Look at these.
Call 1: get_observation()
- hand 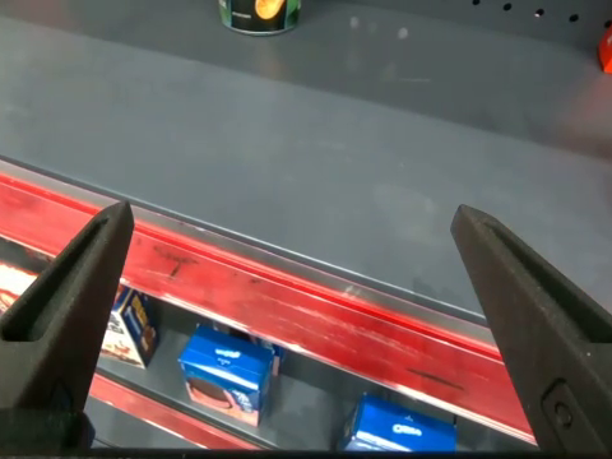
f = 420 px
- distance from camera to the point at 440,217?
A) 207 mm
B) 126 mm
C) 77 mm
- A
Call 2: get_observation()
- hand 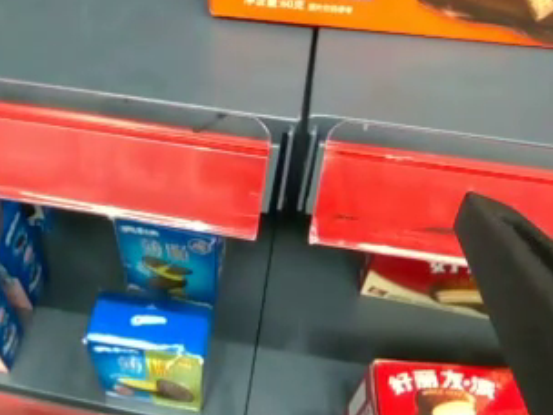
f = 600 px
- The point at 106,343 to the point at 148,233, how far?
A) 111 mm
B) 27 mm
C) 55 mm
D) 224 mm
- A
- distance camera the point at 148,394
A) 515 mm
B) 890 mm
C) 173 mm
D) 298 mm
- A
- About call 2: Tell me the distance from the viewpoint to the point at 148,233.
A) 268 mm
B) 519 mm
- B
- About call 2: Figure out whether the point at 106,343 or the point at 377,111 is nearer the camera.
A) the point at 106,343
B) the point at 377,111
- B
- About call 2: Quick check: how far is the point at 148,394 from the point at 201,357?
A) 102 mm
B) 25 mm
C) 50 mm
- A
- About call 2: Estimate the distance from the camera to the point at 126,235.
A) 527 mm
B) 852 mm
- A
